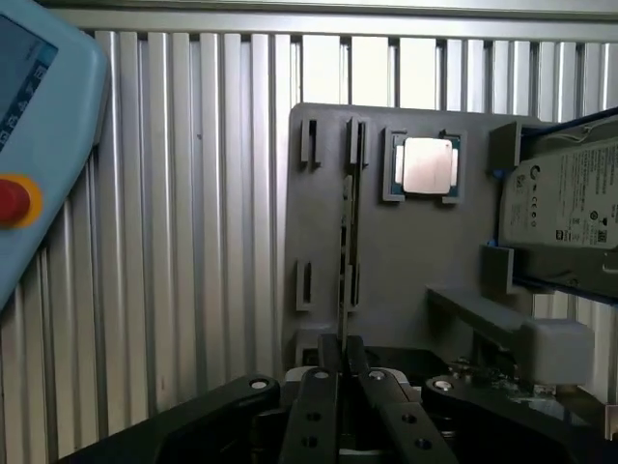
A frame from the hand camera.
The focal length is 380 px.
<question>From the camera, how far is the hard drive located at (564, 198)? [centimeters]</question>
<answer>23 centimetres</answer>
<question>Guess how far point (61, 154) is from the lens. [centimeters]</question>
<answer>26 centimetres</answer>
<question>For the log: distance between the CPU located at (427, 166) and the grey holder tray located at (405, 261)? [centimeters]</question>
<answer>8 centimetres</answer>
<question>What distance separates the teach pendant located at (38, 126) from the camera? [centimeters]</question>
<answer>26 centimetres</answer>
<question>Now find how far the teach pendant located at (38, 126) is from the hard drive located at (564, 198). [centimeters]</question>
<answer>35 centimetres</answer>
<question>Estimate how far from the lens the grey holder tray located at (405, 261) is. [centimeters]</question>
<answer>30 centimetres</answer>
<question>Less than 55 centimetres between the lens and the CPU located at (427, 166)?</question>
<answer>yes</answer>
